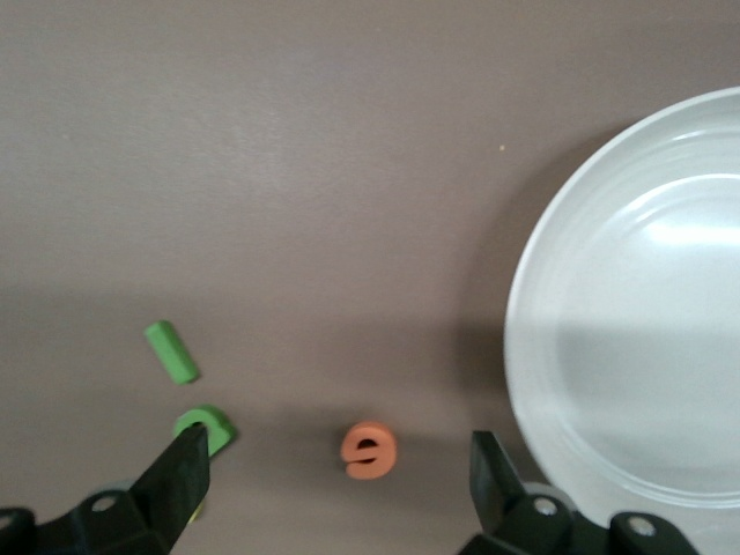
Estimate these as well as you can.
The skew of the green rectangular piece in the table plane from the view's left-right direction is 59°.
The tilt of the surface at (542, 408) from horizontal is 44°.
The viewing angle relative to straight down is 6°.
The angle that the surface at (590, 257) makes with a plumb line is 77°.
